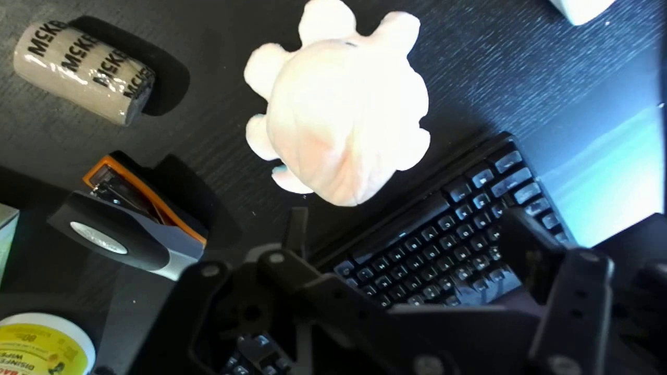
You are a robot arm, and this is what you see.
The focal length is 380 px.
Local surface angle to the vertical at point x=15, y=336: 7°
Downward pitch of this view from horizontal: 65°
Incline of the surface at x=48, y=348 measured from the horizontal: 90°
